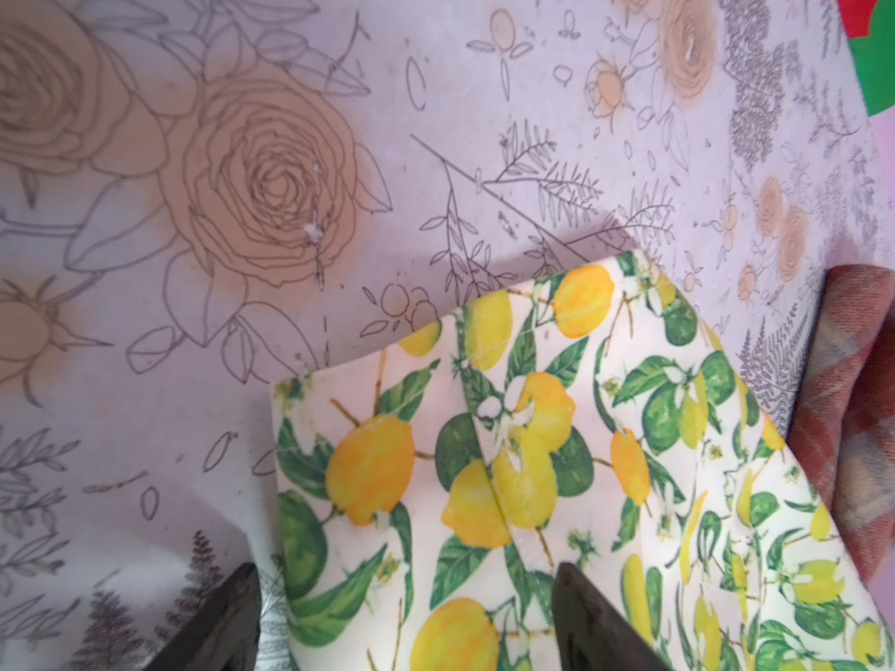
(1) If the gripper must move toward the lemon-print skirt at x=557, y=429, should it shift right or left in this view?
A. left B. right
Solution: B
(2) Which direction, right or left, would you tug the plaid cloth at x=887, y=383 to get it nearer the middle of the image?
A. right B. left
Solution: B
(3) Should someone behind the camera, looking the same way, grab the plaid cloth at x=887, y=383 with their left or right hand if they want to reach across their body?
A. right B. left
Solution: B
